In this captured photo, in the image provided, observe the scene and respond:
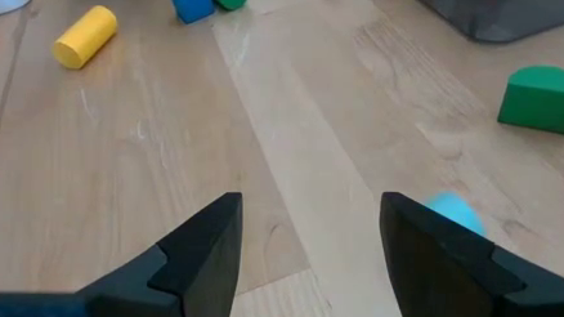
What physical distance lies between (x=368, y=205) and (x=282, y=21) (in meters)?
0.207

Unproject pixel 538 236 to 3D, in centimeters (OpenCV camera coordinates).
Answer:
(12.3, 3.7, 20.3)

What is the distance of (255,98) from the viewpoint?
301 millimetres

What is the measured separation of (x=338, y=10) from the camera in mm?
364

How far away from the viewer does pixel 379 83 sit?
29.3cm

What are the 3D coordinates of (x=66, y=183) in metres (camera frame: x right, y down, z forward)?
(-0.143, 0.017, 0.273)

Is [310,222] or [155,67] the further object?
[155,67]

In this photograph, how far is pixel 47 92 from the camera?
13.71 inches

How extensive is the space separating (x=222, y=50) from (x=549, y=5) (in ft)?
0.801

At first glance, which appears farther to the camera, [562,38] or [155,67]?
[155,67]

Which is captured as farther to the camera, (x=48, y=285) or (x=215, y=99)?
(x=215, y=99)

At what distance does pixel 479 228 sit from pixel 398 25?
200 millimetres

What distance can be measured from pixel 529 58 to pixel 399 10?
11.1cm

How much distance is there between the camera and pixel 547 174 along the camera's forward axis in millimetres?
225

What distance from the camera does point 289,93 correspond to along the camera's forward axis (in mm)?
300

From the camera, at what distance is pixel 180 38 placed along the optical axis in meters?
0.374

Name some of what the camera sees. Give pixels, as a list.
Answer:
- cyan block (451,211)

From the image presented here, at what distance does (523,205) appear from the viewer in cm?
21.5
